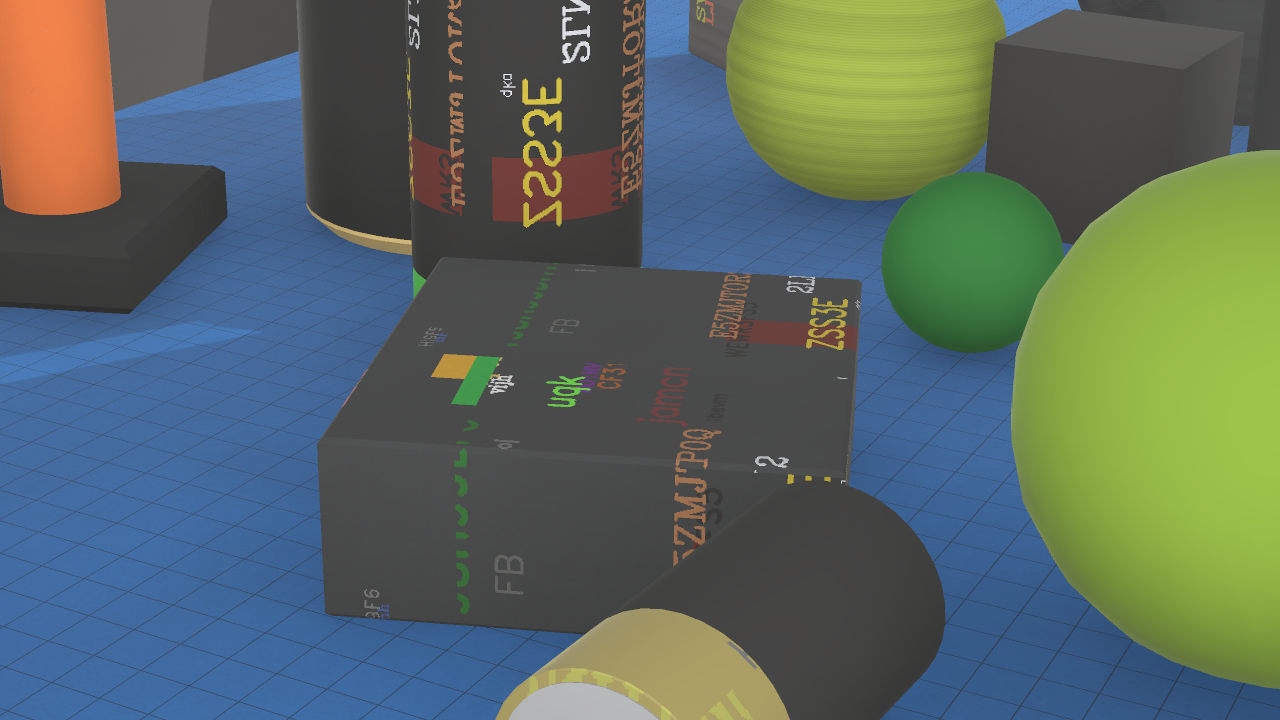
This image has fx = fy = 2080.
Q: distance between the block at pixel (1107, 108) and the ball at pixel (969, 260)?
3.6 inches.
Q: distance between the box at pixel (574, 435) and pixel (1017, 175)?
8.4 inches.
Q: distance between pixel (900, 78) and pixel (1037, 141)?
1.4 inches.
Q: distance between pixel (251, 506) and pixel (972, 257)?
5.7 inches.
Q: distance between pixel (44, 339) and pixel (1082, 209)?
9.2 inches.
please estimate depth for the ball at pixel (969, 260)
15.7 inches.
